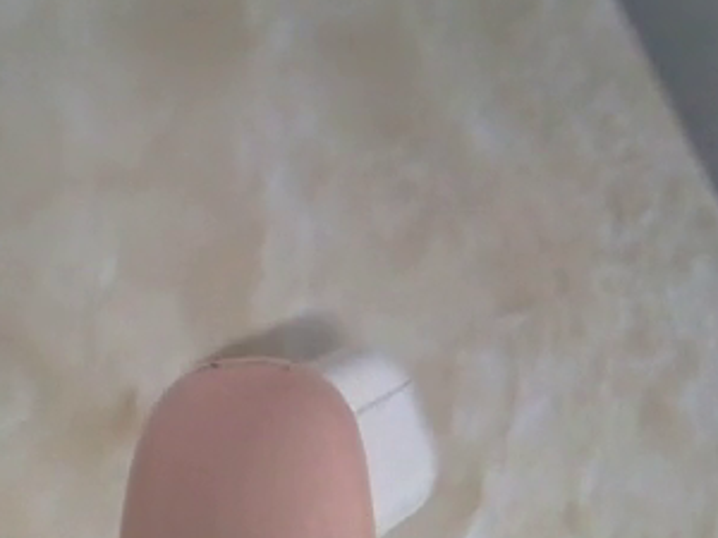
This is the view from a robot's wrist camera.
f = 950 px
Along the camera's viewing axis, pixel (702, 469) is thirty-eight centimetres out.
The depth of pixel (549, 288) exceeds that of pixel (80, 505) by seventeen centimetres.
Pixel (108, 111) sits twenty-two centimetres from the camera.
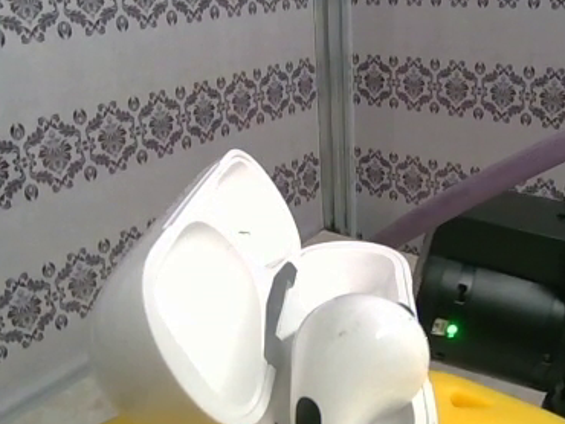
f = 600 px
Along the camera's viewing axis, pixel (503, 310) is twenty-one centimetres out.
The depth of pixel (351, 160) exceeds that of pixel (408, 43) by twelve centimetres.
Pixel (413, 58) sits seventy-five centimetres from the camera.
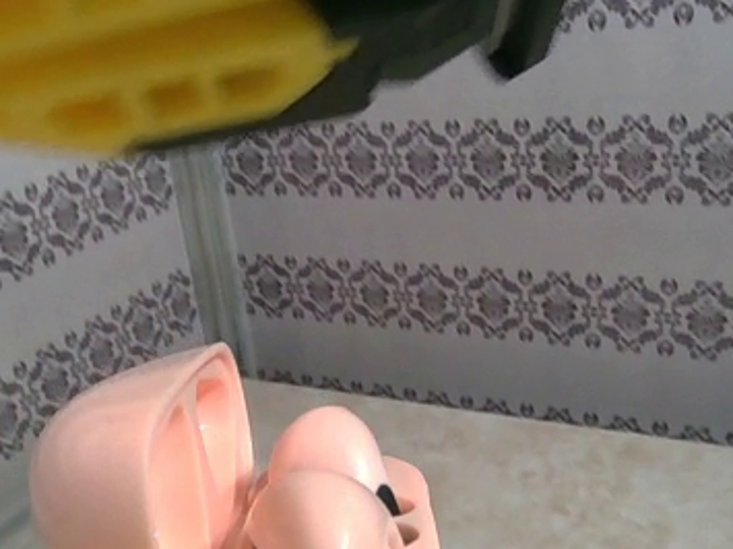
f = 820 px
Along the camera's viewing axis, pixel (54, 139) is twelve centimetres out.
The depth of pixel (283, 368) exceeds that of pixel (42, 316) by twenty-one centimetres.
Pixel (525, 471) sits sixty-two centimetres from the camera.
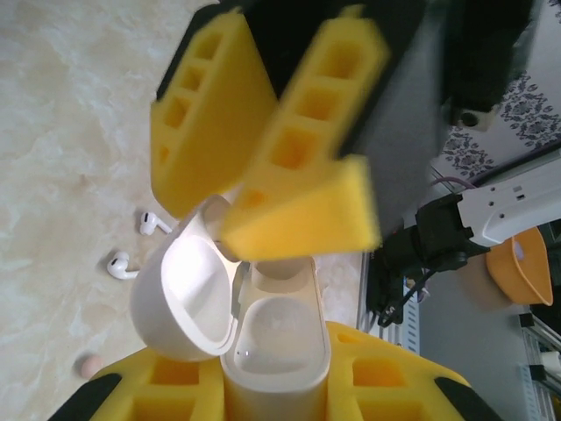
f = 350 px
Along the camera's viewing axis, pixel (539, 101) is sixty-one centimetres out.
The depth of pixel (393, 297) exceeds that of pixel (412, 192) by forty-one centimetres.
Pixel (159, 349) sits six centimetres from the camera.
